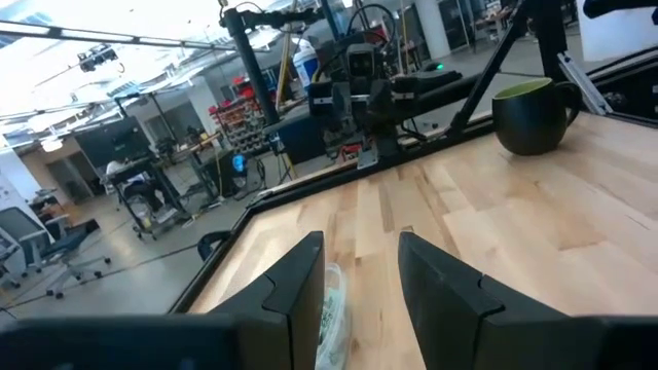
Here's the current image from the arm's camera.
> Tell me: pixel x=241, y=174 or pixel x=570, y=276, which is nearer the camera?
Pixel x=570, y=276, I think.
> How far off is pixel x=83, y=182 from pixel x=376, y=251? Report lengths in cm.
Just about 559.0 centimeters.
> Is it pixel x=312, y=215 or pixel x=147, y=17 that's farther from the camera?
Looks like pixel x=147, y=17.
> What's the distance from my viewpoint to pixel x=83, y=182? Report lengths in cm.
468.6 centimeters.
